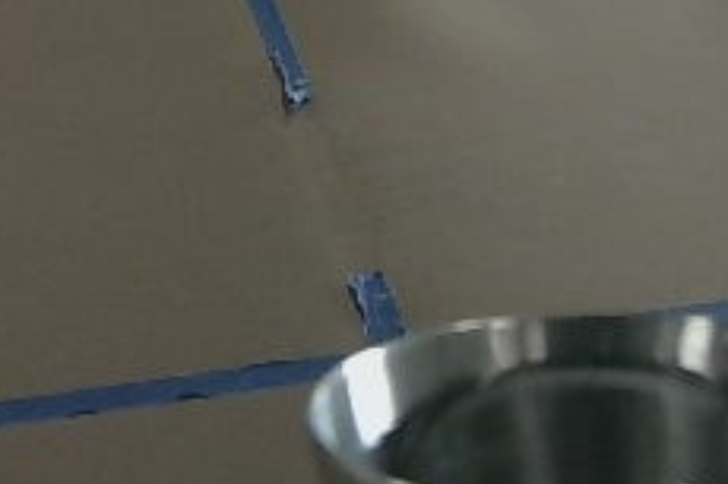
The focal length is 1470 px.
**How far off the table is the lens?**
192 millimeters

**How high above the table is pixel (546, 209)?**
0 millimeters

